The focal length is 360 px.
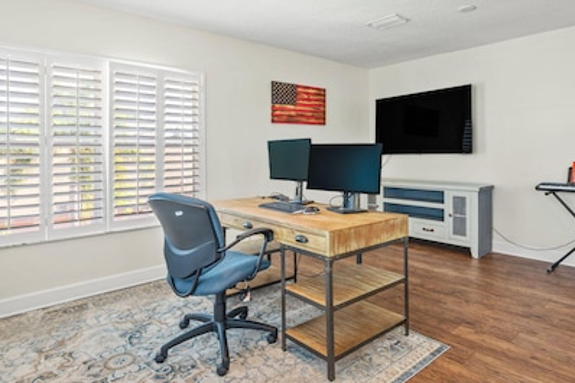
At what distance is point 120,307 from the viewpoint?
123 inches

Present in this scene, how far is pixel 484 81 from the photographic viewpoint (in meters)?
4.30

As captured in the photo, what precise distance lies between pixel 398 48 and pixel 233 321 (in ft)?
12.3

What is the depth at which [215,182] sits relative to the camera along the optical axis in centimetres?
402

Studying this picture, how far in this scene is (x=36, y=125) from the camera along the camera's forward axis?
2923mm

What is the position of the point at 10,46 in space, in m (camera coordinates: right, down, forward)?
(-2.16, -1.15, 2.77)

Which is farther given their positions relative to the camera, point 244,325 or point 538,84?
point 538,84

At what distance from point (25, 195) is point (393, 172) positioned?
456 cm

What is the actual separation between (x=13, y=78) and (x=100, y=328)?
2021 mm

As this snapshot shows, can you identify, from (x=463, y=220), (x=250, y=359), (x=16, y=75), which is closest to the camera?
(x=250, y=359)

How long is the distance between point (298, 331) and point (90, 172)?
2246 mm

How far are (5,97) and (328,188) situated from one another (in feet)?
8.51

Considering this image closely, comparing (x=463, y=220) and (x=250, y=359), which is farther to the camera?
(x=463, y=220)

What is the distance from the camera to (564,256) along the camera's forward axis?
148 inches

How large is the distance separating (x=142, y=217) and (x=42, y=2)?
6.67 ft

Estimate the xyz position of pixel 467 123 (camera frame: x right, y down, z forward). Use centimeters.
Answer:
(232, -89, 445)

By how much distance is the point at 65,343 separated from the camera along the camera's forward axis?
2.59 metres

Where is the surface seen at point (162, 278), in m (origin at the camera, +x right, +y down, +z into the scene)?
(-1.24, 0.83, 3.79)

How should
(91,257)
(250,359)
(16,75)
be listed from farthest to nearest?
(91,257), (16,75), (250,359)

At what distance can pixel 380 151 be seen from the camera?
2.36 meters

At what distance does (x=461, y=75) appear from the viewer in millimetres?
4501

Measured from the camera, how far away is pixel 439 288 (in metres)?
3.38
